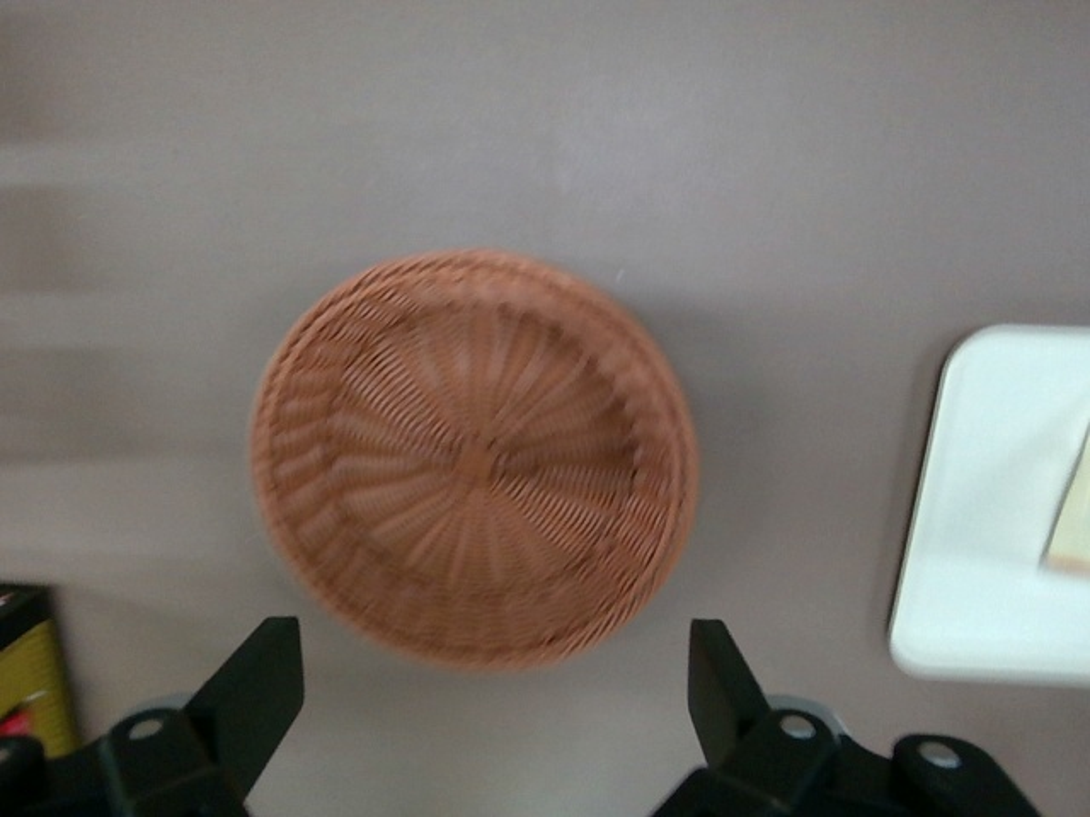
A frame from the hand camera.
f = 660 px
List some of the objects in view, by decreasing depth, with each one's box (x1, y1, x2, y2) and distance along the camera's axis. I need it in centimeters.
1. white plastic tray: [891, 325, 1090, 686], 49.8 cm
2. brown wicker basket: [250, 250, 697, 669], 47.6 cm

